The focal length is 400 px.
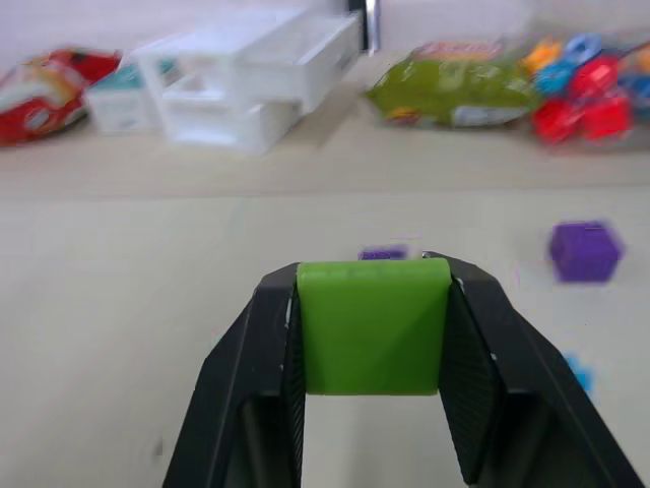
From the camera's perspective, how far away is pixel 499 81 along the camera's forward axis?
370mm

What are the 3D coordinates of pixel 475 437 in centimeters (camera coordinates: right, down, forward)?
(2.5, 3.2, 6.4)

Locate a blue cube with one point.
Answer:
(576, 372)

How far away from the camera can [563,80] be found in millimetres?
353

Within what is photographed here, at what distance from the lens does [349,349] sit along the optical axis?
0.082 meters

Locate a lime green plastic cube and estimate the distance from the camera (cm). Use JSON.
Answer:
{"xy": [373, 322], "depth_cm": 7.9}

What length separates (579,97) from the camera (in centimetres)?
34.3

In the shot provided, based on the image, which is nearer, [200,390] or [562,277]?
[200,390]

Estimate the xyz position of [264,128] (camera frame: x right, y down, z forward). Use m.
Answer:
(-0.064, -0.118, 0.420)

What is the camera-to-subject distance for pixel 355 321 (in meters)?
0.080

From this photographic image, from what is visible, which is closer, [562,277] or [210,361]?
[210,361]

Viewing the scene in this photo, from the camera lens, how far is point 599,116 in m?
0.339

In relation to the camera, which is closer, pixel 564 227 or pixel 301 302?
pixel 301 302

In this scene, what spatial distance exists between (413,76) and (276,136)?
15.9cm

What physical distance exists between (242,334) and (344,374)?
30 mm

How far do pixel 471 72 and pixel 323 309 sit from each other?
1.233 feet

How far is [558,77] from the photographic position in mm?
354

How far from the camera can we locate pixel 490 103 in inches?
14.92

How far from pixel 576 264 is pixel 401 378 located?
203mm
